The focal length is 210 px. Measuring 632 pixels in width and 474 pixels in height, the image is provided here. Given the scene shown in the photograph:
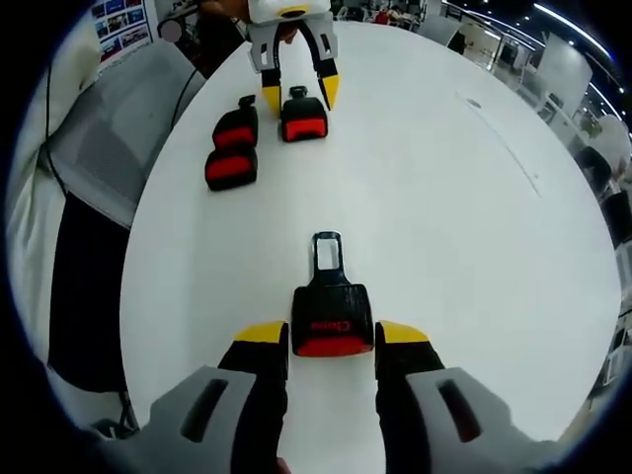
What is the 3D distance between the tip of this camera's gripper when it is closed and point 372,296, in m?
0.045

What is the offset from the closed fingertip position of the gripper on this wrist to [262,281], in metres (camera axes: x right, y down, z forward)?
(-0.050, -0.025, 0.030)

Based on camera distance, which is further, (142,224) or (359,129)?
(359,129)

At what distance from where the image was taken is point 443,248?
0.168 meters

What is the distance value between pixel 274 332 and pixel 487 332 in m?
0.182

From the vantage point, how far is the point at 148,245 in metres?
0.168

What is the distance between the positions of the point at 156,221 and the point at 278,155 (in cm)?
16.2

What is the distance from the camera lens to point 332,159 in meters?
0.217

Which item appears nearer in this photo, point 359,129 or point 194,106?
point 359,129

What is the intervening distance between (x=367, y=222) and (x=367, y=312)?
8.6 centimetres

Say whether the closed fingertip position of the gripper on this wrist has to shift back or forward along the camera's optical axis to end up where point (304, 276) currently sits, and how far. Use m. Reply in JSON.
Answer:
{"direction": "forward", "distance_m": 0.033}

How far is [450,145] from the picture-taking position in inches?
9.47

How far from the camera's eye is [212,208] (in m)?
0.188

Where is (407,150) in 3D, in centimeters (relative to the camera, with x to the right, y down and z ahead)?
(10.6, -10.4, 22.8)

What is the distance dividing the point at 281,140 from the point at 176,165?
0.496ft

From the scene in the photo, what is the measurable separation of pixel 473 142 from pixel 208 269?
0.400 meters

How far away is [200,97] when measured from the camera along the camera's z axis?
12.85 inches

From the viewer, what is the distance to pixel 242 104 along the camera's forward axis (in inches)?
10.60

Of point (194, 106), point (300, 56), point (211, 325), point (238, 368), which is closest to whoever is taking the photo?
point (238, 368)

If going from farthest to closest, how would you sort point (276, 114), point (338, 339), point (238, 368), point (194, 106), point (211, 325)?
point (194, 106), point (276, 114), point (211, 325), point (338, 339), point (238, 368)

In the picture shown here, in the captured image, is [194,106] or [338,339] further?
[194,106]

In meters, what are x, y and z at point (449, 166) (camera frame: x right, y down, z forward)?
(0.163, -0.087, 0.219)

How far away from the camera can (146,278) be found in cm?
15.1

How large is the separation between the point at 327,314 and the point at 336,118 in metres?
0.253

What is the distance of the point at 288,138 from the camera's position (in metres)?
0.217

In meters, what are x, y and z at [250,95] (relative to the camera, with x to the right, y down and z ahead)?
(-0.118, -0.233, 0.278)

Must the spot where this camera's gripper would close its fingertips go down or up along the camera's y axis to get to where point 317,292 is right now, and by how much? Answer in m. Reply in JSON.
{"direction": "up", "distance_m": 0.027}
